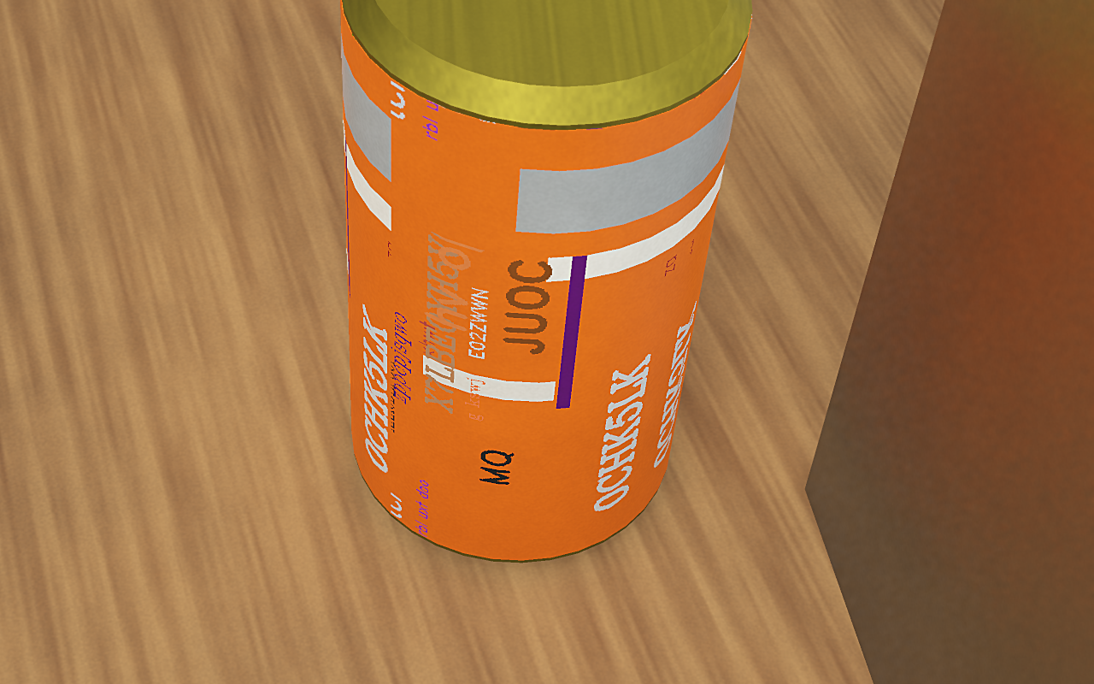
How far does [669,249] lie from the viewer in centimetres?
29.9

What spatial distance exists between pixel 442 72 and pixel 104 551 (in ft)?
0.448

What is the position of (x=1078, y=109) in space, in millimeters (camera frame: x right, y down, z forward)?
(71, -31, 240)

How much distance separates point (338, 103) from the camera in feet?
1.456

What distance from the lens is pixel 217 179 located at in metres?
0.423

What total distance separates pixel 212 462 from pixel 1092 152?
0.652 ft

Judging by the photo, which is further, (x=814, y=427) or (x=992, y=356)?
(x=814, y=427)

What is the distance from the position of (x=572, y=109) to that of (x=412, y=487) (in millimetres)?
103

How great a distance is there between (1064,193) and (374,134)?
10.7 cm

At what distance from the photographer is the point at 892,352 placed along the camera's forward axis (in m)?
0.316

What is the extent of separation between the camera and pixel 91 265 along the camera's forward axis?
40.3cm

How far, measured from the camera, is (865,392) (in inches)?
13.05

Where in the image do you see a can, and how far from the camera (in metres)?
[527, 255], 0.288 metres

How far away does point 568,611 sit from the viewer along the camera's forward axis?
351 millimetres

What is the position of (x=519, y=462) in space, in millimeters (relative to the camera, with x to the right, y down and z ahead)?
(-5, 22, 328)

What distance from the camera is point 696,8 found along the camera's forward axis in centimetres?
28.1

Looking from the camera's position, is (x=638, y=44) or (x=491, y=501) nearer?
(x=638, y=44)

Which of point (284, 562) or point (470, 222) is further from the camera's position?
point (284, 562)
